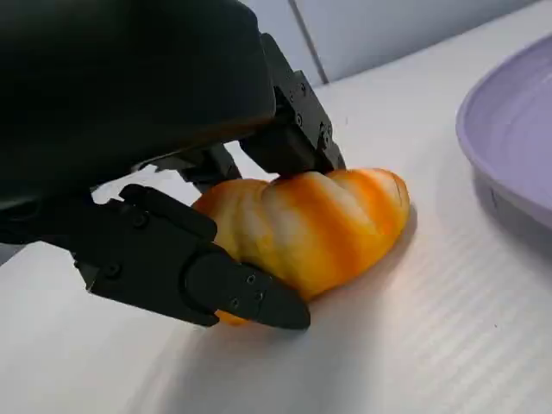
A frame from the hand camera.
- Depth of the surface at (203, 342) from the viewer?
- 148 millimetres
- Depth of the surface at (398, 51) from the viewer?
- 392 millimetres
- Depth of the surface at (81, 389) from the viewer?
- 163 millimetres
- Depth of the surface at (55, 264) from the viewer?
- 345 millimetres
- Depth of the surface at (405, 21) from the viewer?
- 373 millimetres
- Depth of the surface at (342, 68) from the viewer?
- 423 millimetres
